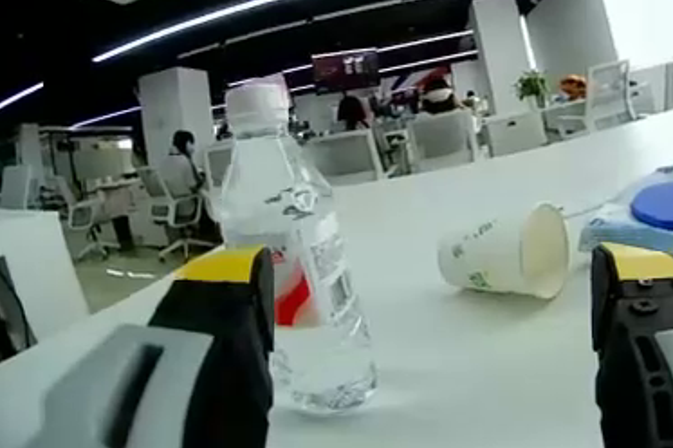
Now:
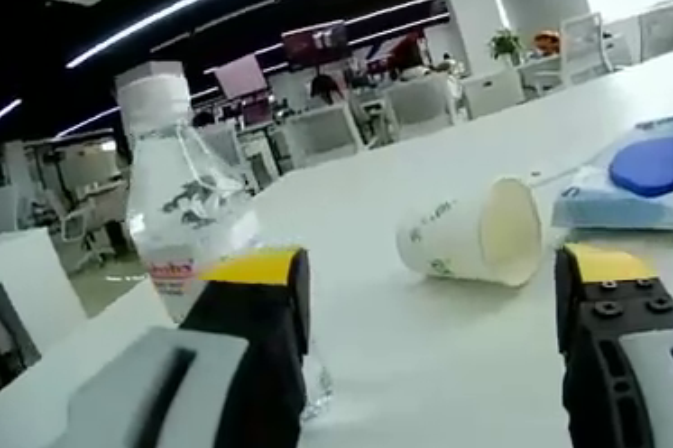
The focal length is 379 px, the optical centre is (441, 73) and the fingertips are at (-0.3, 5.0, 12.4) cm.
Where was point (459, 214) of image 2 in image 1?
[499, 232]
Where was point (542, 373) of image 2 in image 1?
[568, 377]
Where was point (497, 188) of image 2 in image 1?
[536, 212]
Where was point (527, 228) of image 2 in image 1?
[558, 250]
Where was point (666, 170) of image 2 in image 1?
out of view
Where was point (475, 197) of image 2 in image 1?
[515, 219]
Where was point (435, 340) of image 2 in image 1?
[470, 344]
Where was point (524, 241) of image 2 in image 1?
[555, 260]
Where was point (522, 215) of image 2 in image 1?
[555, 238]
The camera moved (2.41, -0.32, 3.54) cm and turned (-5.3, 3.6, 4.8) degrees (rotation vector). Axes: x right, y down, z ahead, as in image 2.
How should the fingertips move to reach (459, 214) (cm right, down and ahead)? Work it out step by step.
Same point in image 1: (499, 232)
Lens distortion: too large to triangulate
Estimated depth ~ 22.9 cm
Right of the camera ~ 1.1 cm
Down from the camera ~ 8.9 cm
Offset = (right, down, depth) - fingertips = (1.1, 8.9, 22.9) - (-0.3, 5.0, 12.4) = (1.4, 3.9, 10.5) cm
Between the fingers? no
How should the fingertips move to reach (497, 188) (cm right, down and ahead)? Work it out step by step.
Same point in image 1: (536, 212)
Lens distortion: too large to triangulate
Estimated depth ~ 23.7 cm
Right of the camera ~ 3.7 cm
Down from the camera ~ 7.5 cm
Offset = (right, down, depth) - fingertips = (3.7, 7.5, 23.7) - (-0.3, 5.0, 12.4) = (4.0, 2.5, 11.3) cm
Between the fingers? no
